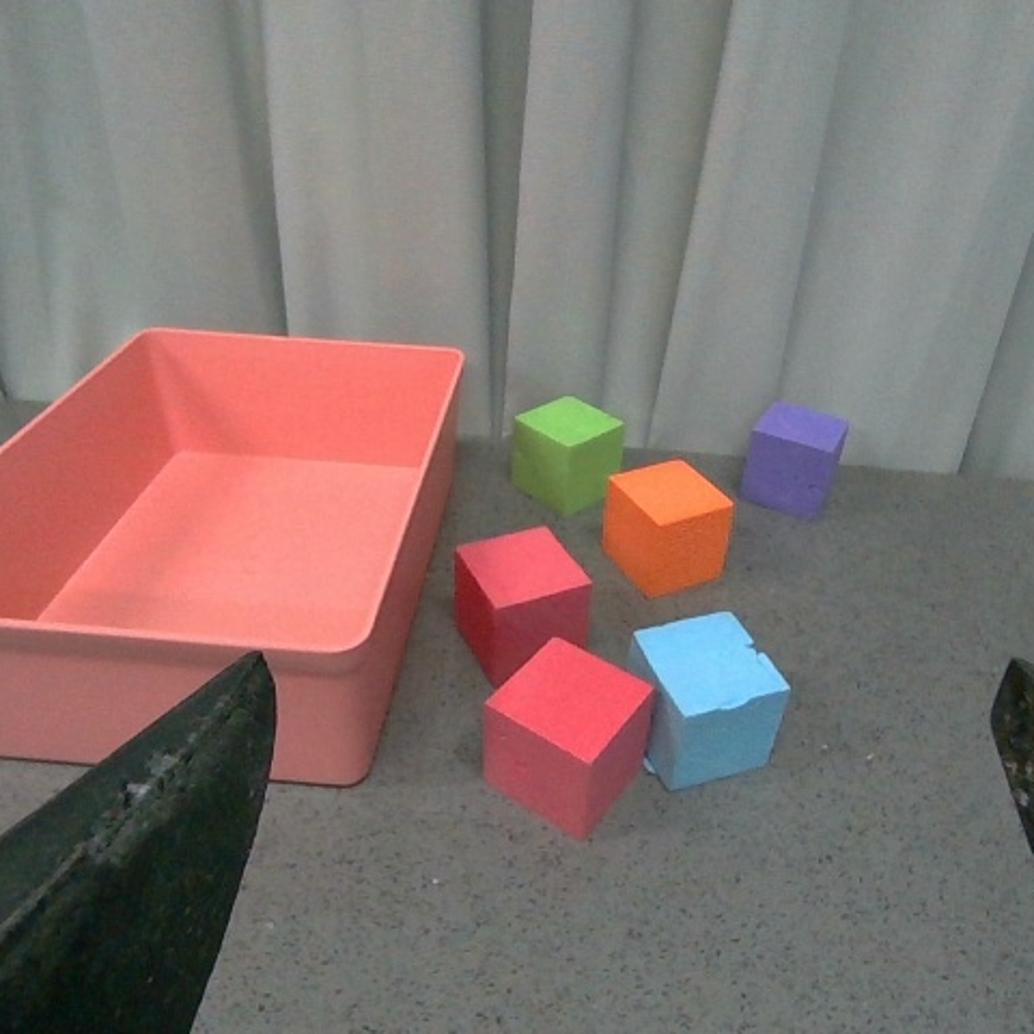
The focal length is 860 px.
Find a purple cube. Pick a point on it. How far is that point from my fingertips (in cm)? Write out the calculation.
Where the fingertips would meet: pixel (635, 685), depth ≈ 10.2 cm
Purple cube: pixel (795, 442), depth ≈ 63.0 cm
Forward = object depth - fingertip depth = 63.0 - 10.2 = 52.8 cm
Right of the fingertips ≈ 17.1 cm
Down from the fingertips ≈ -8.2 cm
Total distance = √(forward² + right² + down²) = √(52.8² + 17.1² + (-8.2)²) = 56.1 cm
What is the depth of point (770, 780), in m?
0.443
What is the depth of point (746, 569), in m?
0.596
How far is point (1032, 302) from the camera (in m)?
0.660
